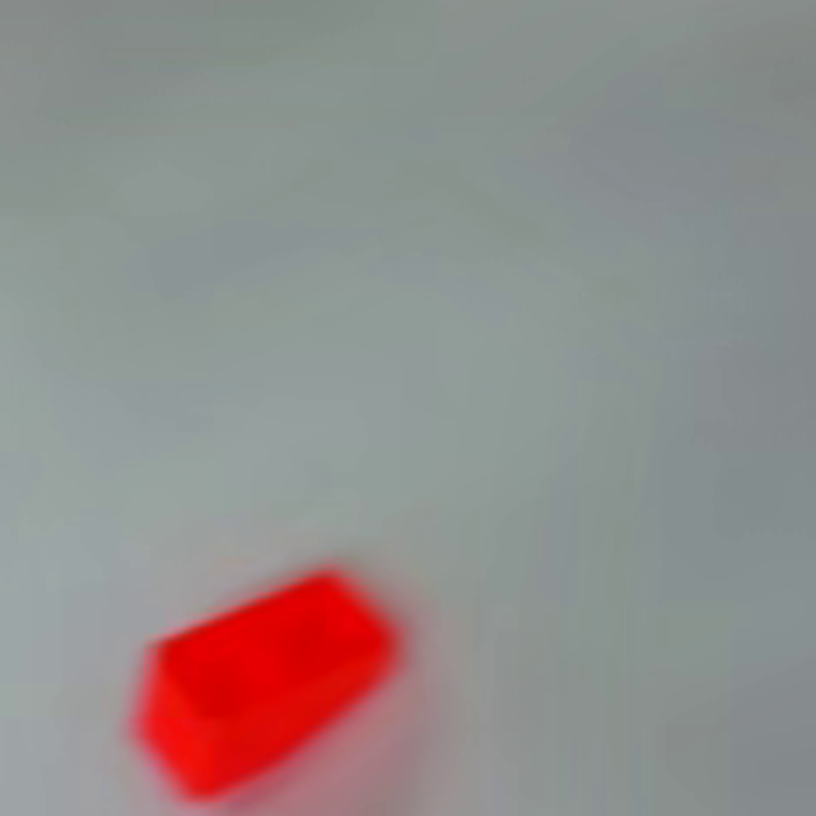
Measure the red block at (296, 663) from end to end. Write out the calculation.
Real size ≈ 3.9 cm
Edge pixels: (145, 740), (386, 619)
Apparent size = √((386 − 145)² + (740 − 619)²) = 270 px
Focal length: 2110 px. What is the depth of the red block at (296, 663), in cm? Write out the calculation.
Depth = focal length × real size / apparent size = 2110 × 3.9 / 270 = 30.5 cm
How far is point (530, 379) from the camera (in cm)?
30.9
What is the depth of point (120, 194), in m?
0.34
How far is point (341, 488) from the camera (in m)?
0.31
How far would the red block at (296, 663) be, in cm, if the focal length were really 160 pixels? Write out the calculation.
Depth = focal length × real size / apparent size = 160 × 3.9 / 270 = 2.3 cm
